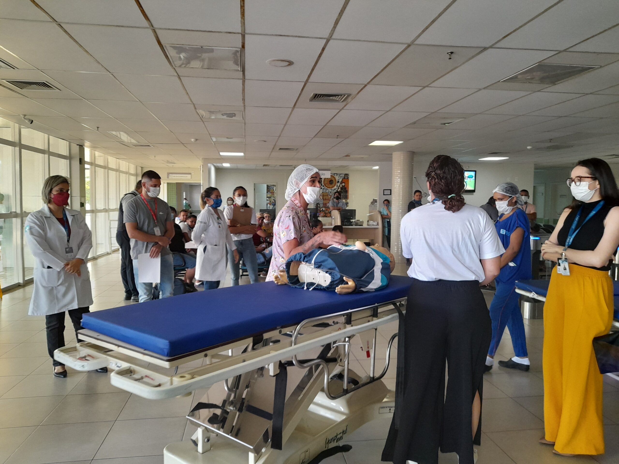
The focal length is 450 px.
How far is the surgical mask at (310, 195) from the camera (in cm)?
287.0
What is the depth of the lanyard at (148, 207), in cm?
432.0
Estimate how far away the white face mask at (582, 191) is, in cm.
255.0
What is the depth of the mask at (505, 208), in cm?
361.0
